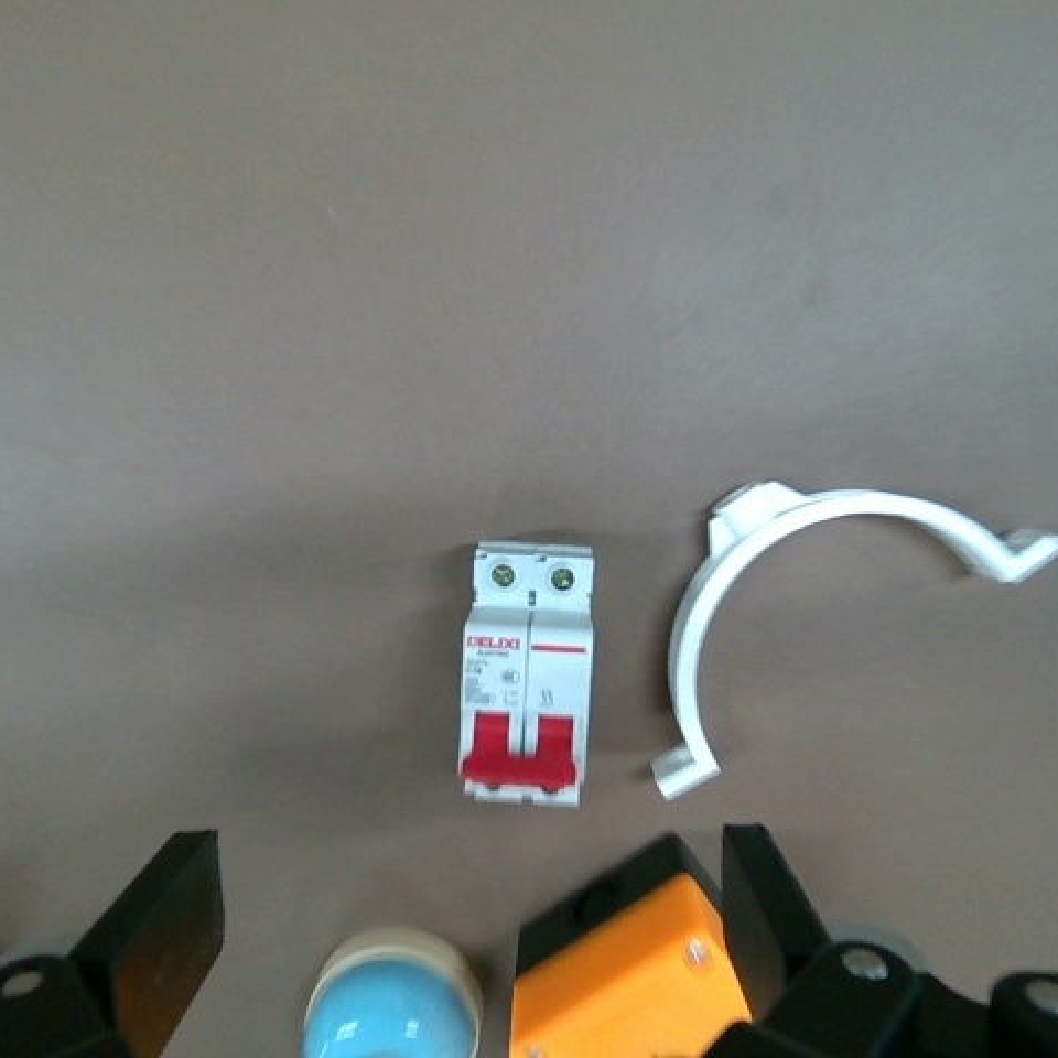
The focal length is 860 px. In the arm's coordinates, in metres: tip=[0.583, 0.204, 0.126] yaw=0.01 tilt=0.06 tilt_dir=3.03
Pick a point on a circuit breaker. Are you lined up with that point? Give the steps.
Circuit breaker: at (530, 640)
Spot straight below the gripper: (501, 723)
Gap right in the picture ≈ 0.008 m
Gap up in the picture ≈ 0.022 m
Picture right, in the arm's axes = (cos(yaw), sin(yaw)) = (cos(0.01), sin(0.01)) = (1.000, 0.010)
Picture up, in the arm's axes = (-sin(yaw), cos(yaw)) = (-0.010, 1.000)
Move = gap right * picture right + gap up * picture up = 0.008 * (1.000, 0.010) + 0.022 * (-0.010, 1.000) = (0.008, 0.022) m
Target = tip + move = (0.583, 0.204) + (0.008, 0.022) = (0.591, 0.226) m
Length of the move = sqrt(0.008^2 + 0.022^2) = 0.023 m
Lined up (within 0.02 m)? 0.023 >= 0.02, so no
